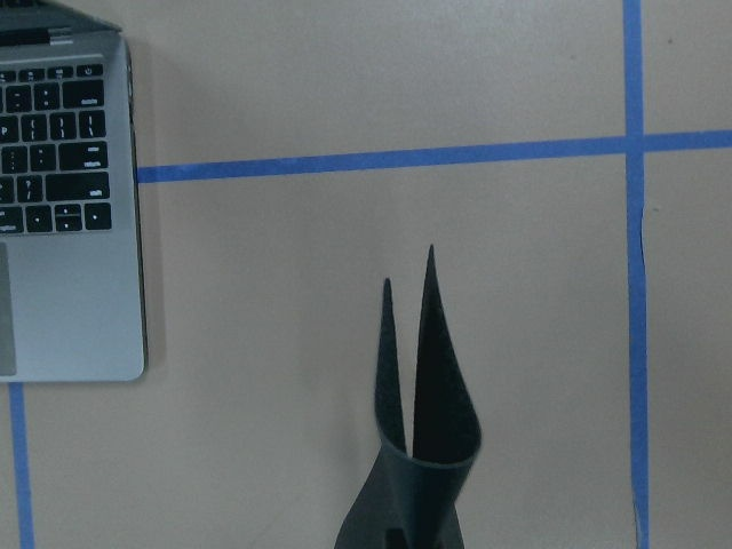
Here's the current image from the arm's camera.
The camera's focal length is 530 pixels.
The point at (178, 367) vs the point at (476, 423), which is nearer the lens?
The nearer one is the point at (476, 423).
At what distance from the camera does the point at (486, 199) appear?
It's roughly 0.313 metres from the lens.
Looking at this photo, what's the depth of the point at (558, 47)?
About 0.305 metres from the camera.
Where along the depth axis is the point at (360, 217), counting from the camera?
I'd estimate 0.320 metres.
